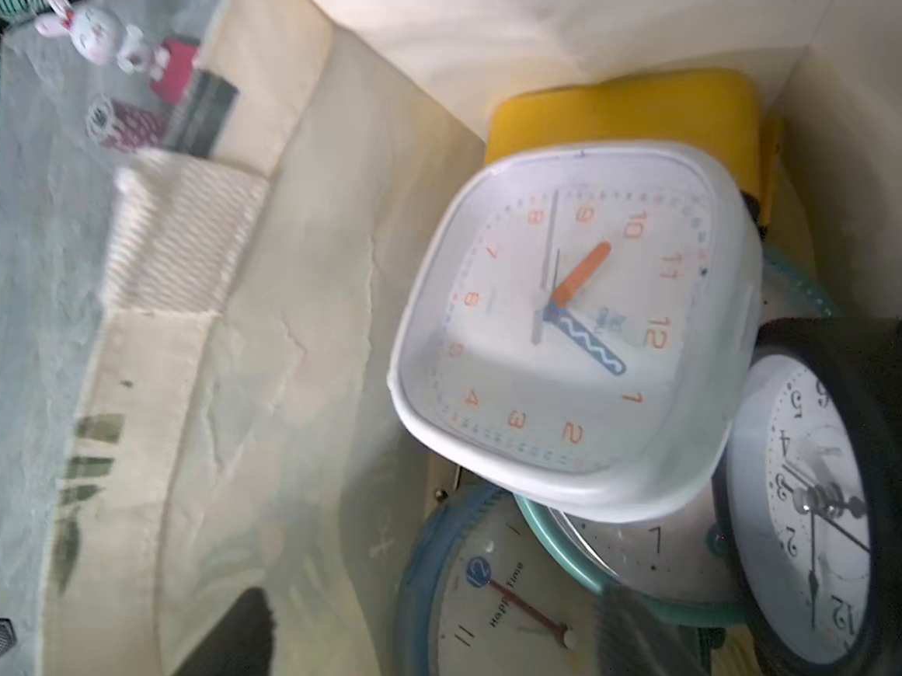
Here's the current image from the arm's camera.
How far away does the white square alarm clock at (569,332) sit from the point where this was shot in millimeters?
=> 145 millimetres
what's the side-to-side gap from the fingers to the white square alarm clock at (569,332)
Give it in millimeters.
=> 39 millimetres right
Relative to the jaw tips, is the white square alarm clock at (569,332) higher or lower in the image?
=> higher
